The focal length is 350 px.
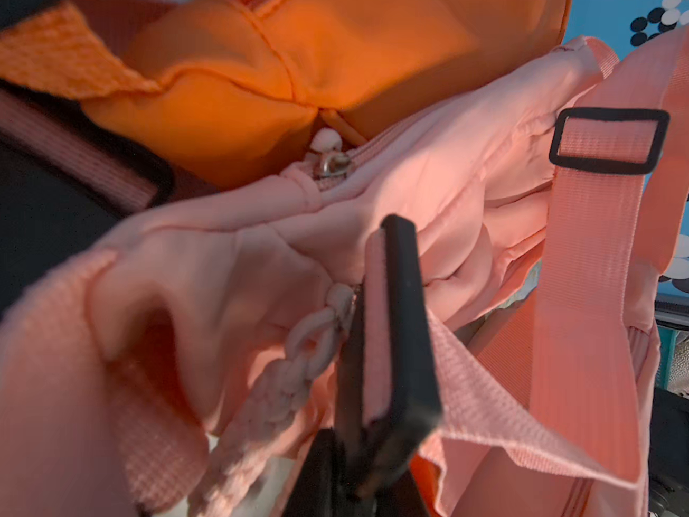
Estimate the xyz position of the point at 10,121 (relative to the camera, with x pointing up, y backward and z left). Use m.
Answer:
(0.030, -0.081, 0.077)

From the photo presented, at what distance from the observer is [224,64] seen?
8.1cm

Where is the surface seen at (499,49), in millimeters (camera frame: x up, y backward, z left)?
(98, -174, -77)

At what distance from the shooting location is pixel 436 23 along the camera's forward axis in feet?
0.460

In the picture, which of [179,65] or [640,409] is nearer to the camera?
[179,65]

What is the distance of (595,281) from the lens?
17.8cm

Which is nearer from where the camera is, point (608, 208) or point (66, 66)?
point (66, 66)

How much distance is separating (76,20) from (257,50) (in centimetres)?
4.0

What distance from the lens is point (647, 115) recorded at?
0.158 meters

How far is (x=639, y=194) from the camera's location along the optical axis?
0.164 metres

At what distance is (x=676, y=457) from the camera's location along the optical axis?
0.275m

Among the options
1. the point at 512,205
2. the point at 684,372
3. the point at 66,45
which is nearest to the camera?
the point at 66,45

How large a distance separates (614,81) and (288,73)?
17.4cm

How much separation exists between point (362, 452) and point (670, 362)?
34.36 inches

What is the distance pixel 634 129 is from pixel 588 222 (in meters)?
0.043

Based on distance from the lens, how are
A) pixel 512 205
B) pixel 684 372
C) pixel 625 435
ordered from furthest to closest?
pixel 684 372
pixel 512 205
pixel 625 435

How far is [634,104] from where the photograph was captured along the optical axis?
16.4 cm

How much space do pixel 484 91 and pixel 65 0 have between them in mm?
143

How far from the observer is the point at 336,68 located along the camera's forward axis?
111mm

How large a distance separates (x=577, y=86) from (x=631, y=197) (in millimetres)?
65

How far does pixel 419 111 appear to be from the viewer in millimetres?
138

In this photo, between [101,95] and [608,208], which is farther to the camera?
[608,208]

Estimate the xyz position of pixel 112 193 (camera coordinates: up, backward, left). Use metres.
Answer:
(0.017, -0.095, 0.062)
